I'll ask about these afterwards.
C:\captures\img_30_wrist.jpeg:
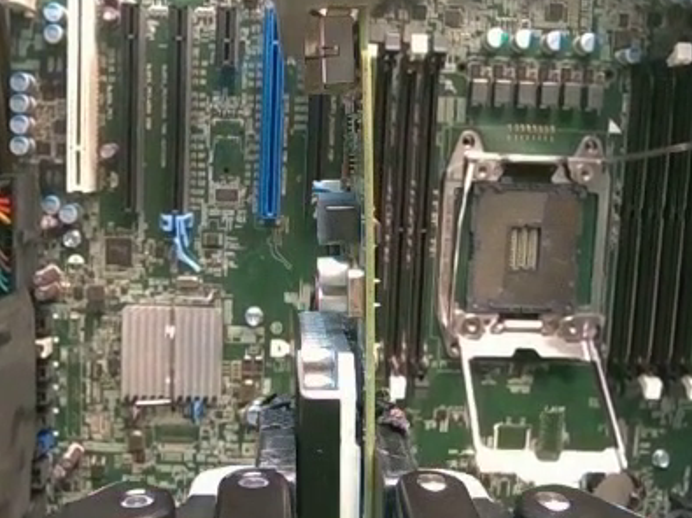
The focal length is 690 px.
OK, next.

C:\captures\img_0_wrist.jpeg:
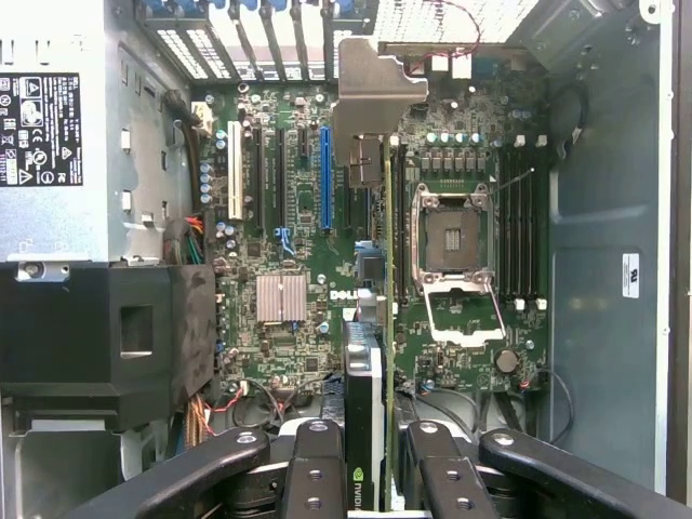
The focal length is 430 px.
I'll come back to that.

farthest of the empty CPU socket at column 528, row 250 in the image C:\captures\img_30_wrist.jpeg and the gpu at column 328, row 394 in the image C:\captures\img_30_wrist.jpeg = empty CPU socket
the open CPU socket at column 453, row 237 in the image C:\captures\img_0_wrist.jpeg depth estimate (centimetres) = 39.3
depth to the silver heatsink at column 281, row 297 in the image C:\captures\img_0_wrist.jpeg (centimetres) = 38.7
